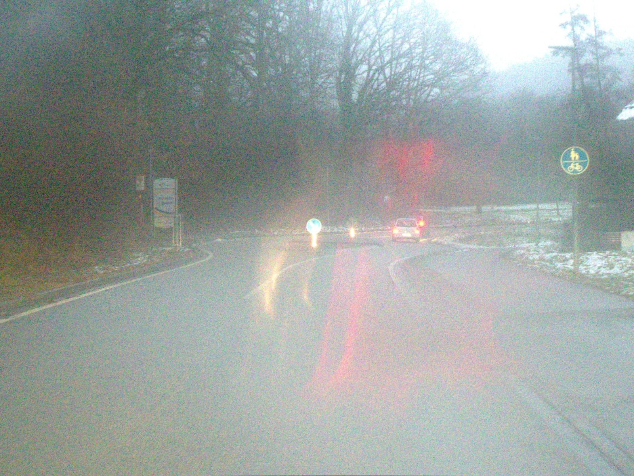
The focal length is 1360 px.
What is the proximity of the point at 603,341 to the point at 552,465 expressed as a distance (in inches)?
318

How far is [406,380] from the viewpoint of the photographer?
1263 centimetres

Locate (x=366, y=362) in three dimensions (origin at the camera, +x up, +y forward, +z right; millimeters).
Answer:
(-1286, 14127, 513)

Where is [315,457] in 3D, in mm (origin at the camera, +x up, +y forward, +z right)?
(-1394, 8697, -10)

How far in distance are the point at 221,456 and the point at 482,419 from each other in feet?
8.16

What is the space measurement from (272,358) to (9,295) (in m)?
8.69

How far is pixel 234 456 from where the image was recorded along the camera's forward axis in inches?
337

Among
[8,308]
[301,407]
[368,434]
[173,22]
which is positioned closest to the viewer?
[368,434]

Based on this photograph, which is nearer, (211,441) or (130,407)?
(211,441)

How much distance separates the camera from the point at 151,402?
11079 mm

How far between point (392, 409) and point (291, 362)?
10.9 feet

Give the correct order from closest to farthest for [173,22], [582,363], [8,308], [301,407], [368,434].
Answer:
1. [368,434]
2. [301,407]
3. [582,363]
4. [8,308]
5. [173,22]

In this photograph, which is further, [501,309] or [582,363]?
[501,309]

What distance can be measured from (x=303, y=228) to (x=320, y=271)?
6.12ft

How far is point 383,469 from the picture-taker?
8220 mm

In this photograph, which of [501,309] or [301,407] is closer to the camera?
[301,407]

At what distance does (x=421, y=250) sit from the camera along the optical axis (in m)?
78.6

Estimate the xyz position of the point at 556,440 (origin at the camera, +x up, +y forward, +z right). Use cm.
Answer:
(-137, 926, 164)

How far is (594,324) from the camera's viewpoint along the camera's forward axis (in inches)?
742

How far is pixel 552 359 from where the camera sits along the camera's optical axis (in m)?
14.6

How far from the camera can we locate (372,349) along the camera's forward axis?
15605mm

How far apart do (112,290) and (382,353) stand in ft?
40.8

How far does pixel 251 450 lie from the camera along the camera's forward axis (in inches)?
352
